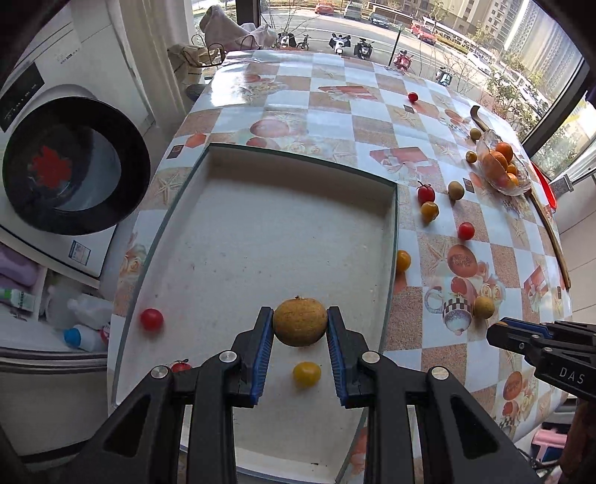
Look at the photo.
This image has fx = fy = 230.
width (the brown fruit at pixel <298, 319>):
2.7cm
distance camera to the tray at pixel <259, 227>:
22.0cm
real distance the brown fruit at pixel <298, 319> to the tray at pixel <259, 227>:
13.4cm
